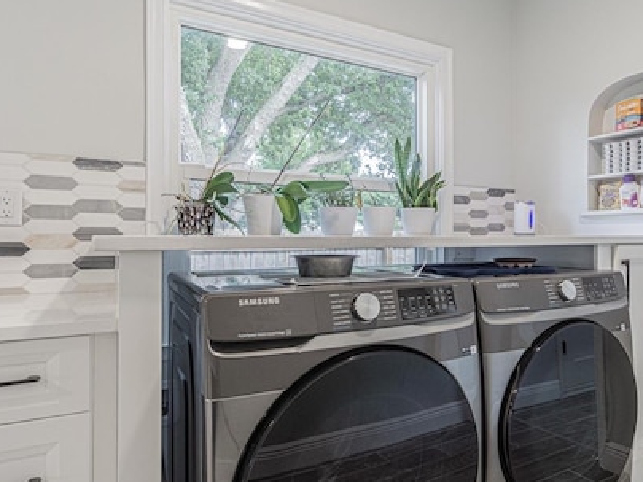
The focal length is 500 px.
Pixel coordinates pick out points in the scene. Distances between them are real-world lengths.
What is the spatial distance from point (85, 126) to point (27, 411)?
3.44ft

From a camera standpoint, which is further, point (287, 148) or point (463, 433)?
point (287, 148)

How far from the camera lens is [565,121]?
2.46 meters

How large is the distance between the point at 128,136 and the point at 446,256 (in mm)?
1454

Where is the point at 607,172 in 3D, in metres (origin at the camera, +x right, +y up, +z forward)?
(1.41, 0.34, 2.29)

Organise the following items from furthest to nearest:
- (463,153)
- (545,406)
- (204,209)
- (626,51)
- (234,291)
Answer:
(463,153) > (626,51) > (204,209) > (545,406) > (234,291)

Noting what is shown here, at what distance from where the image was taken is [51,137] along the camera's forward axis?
6.04 ft

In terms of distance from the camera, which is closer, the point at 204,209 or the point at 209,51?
the point at 204,209

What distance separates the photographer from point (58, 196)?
184 centimetres

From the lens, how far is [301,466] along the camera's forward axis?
1055 mm

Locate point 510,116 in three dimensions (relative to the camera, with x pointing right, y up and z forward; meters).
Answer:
(1.10, 0.72, 2.78)

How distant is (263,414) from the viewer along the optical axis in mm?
1038

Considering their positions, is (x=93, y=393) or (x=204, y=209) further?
(x=204, y=209)

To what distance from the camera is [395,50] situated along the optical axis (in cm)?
245

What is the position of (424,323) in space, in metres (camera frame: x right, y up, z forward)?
(0.26, -0.21, 1.21)

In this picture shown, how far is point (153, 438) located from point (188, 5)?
1640mm

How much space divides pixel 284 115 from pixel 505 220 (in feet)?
4.48

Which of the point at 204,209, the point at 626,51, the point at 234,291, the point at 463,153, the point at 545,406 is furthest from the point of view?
the point at 463,153

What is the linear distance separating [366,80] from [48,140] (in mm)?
1414

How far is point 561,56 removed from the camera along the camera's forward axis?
251cm

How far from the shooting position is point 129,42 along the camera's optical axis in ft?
6.38

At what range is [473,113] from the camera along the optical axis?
2.66 metres

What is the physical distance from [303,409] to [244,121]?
1.51m
